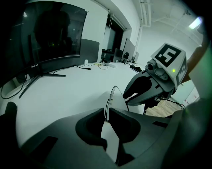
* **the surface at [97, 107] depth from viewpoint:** 170mm
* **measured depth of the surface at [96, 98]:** 198mm
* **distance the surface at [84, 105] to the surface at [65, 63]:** 422mm
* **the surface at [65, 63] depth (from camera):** 346mm
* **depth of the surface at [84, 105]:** 162mm
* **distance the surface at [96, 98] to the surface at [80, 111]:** 76mm
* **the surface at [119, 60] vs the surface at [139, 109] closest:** the surface at [139, 109]
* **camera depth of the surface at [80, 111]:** 144mm
